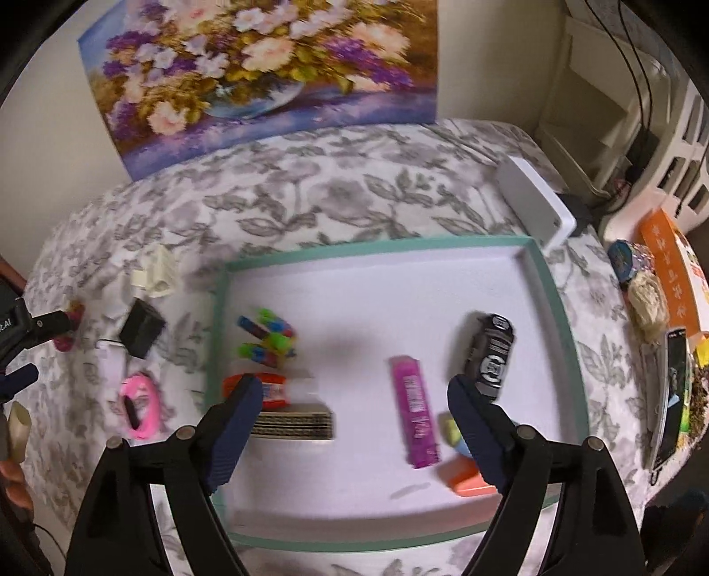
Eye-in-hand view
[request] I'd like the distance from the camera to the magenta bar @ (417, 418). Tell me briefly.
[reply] Looks like 17.4 centimeters.
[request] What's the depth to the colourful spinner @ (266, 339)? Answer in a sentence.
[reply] The camera is 18.1 centimeters from the colourful spinner @ (266, 339).
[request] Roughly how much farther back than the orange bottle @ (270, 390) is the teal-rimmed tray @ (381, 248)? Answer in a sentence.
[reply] My estimate is 4.2 centimeters.
